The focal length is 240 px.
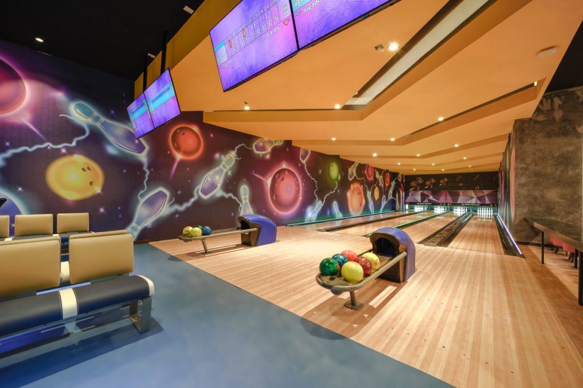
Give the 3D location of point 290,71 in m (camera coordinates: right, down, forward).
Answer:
(-0.02, -1.61, 3.19)

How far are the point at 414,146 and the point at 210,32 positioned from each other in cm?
700

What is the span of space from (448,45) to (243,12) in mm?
2437

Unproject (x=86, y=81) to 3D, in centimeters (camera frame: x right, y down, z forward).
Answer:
(-359, -197, 425)

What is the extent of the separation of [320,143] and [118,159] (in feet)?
17.2

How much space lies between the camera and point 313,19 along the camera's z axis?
4.78ft

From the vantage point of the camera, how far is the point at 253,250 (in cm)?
439

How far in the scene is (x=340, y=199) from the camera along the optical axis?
10.7 m

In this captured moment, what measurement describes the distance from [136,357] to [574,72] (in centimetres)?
651

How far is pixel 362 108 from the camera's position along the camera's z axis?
198 inches

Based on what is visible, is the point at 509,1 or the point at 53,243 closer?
the point at 53,243

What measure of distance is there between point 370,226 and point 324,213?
2091 mm

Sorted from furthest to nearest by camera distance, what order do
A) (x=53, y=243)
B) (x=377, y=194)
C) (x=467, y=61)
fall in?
(x=377, y=194), (x=467, y=61), (x=53, y=243)

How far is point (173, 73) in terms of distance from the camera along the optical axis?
3377mm

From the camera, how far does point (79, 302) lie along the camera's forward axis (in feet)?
4.75

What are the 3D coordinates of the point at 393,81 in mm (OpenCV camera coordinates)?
(1639, -1822, 3924)

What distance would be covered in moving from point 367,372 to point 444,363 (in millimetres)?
496

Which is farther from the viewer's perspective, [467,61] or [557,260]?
[557,260]

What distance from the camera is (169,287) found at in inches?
103

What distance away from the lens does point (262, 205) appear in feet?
23.9

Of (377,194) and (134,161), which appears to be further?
(377,194)

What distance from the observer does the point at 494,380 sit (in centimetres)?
132

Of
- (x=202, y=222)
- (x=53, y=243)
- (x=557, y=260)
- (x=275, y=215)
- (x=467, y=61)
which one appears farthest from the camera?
(x=275, y=215)
